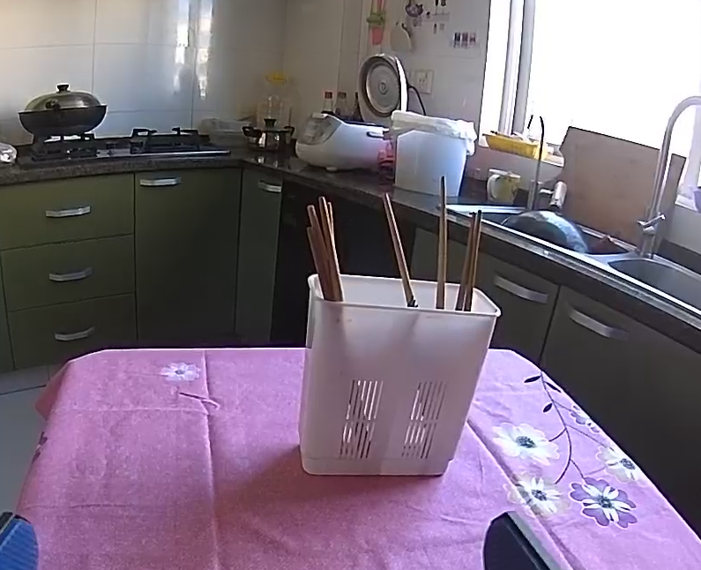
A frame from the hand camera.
In camera coordinates, the white plastic utensil holder at x=392, y=378 has a depth of 1.3 ft.
Of pixel x=262, y=339 and pixel x=41, y=160, the camera is closer to pixel x=41, y=160.
The actual distance between pixel x=41, y=160 and the white plastic utensil holder at x=392, y=378 is close to 5.5 ft.
The depth of pixel x=570, y=126 is 4.9 ft.
The distance between the camera and pixel x=518, y=332 comes out to 3.5 ft.
The distance between the lens and pixel x=153, y=38 is 6.7 ft.
Pixel x=205, y=535 is at a depth of 1.1 ft.
Pixel x=305, y=191 lies at roughly 5.3 ft from the camera.
